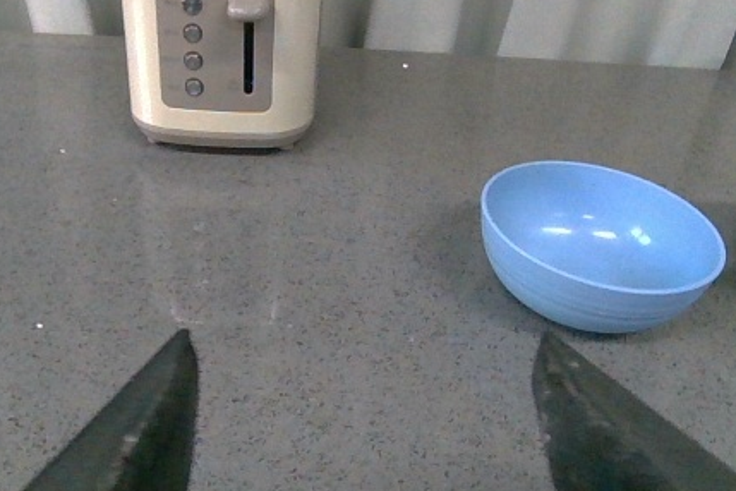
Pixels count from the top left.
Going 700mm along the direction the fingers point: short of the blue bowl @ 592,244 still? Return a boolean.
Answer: False
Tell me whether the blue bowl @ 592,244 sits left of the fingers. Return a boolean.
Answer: False
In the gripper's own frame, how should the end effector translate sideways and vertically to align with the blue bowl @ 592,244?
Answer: Right by 185mm, down by 169mm
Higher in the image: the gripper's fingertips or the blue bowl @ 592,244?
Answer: The blue bowl @ 592,244
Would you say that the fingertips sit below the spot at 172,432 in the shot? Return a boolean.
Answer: False
